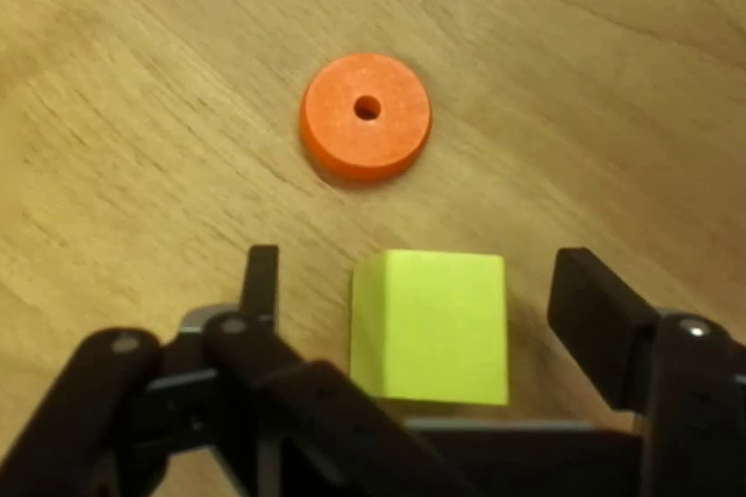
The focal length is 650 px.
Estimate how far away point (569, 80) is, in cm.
19.8
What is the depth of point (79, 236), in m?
0.182
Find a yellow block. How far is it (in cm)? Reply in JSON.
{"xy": [437, 328], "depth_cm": 15.0}
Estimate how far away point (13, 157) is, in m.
0.188
